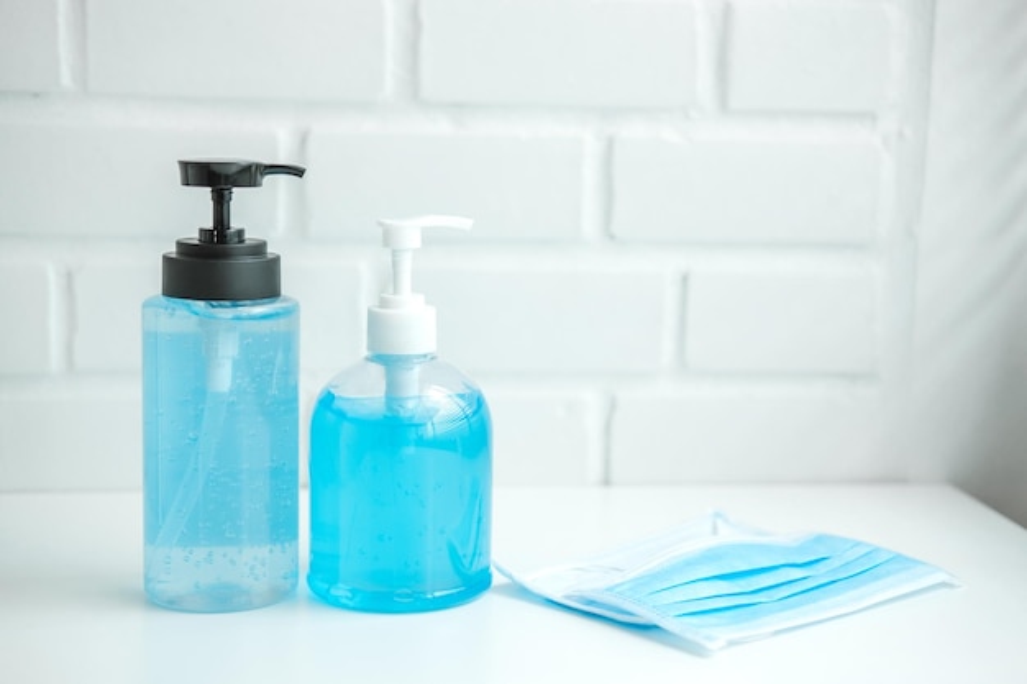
Find the real distance, not the image one, between the tall sanitizer bottle seen at 222,412 and the white pump dispenser seen at 402,460. [mm] Just the number. -> 79
I want to know how far the black pump dispenser seen at 222,240 is from the spot at 235,437. [mm] Just the number. -> 85
The blue surgical face mask seen at 730,583 is how far from the camera? [mm] Just the number. -> 964
In the actual world, the white pump nozzle seen at 402,302 is how far from the blue surgical face mask seen at 730,583? [mm] Just the number. -> 191
Q: distance between the spot at 952,215 and the spot at 64,197? [mm] Just the number. -> 465
